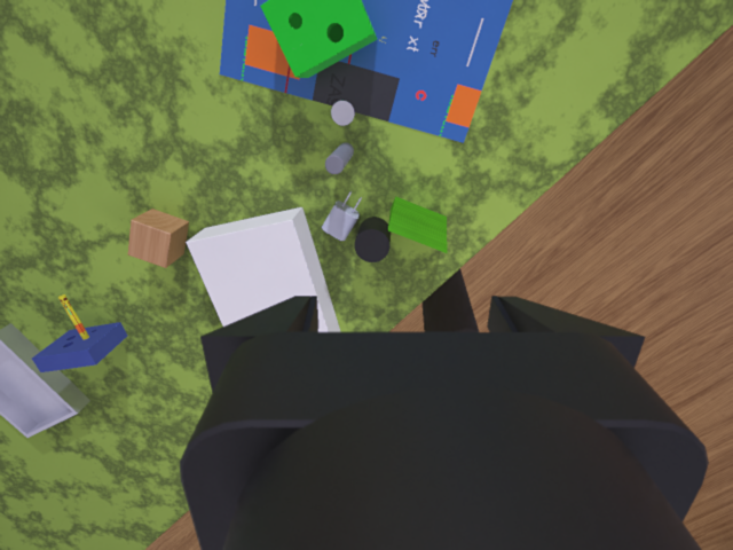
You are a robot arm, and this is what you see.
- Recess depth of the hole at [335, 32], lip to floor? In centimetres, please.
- 1.5 cm
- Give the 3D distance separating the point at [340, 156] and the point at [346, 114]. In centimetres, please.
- 8.1 cm
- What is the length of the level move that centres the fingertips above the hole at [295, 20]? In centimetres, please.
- 15.5 cm
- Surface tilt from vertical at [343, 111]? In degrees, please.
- 90 deg
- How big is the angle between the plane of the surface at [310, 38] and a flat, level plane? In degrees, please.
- 0 deg
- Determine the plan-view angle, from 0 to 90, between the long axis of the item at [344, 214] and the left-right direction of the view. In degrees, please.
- 59 deg
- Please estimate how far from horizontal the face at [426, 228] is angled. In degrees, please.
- 79 deg
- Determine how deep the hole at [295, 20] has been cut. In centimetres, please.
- 0.8 cm
